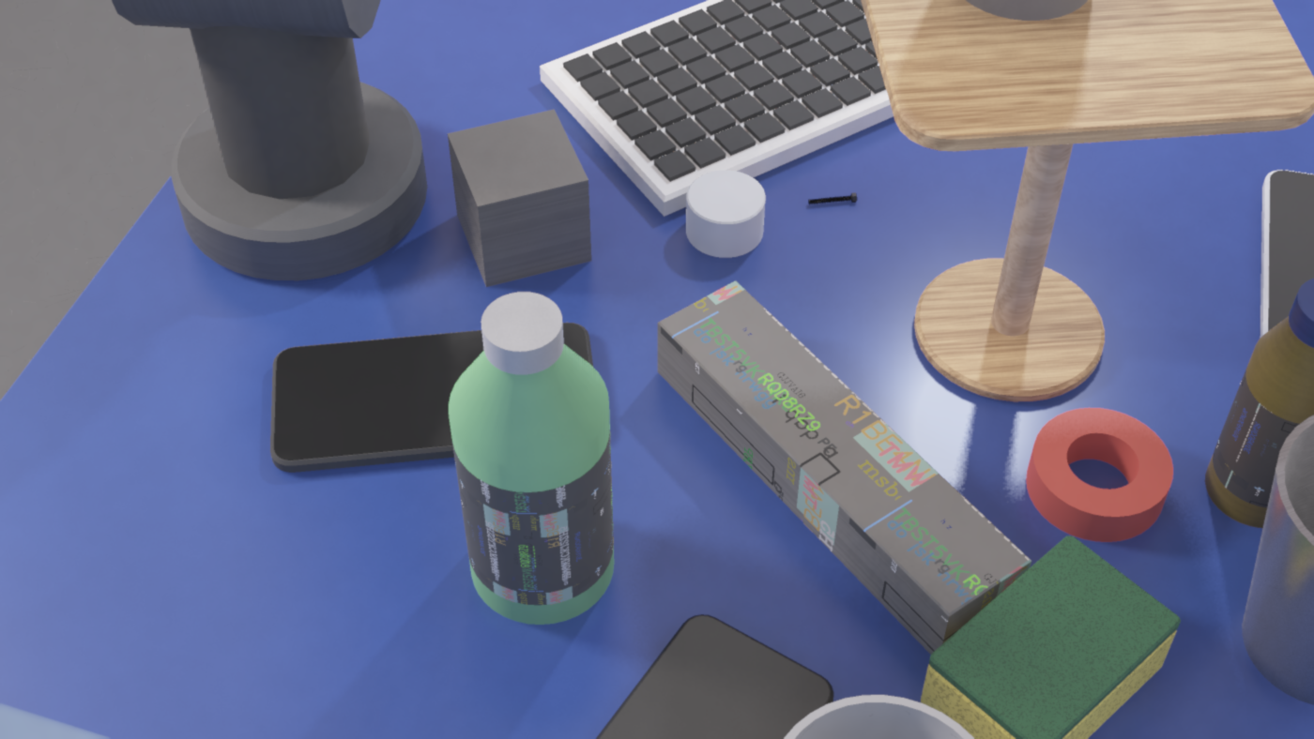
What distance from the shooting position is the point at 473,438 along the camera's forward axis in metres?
0.657

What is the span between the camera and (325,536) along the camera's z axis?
30.14 inches

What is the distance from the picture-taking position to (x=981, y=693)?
67.2 centimetres

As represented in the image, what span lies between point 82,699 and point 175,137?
5.686ft

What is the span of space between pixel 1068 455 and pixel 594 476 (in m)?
0.236

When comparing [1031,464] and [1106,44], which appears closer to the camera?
[1106,44]

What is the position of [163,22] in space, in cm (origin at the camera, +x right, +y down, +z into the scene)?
(-22.4, -15.7, 78.3)

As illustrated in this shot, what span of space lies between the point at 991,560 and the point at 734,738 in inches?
5.10

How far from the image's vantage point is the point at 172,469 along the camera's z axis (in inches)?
31.12

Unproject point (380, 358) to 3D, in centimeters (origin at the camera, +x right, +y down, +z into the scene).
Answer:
(-13.2, -0.5, 82.4)

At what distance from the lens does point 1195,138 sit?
0.941 metres

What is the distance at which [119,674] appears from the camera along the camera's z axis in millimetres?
719

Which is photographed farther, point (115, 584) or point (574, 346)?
point (574, 346)

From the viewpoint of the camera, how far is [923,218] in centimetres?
89.9

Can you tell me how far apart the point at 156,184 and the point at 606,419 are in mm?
1745

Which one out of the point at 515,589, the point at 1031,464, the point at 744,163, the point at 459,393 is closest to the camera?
the point at 459,393

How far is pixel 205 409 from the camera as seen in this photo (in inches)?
32.05
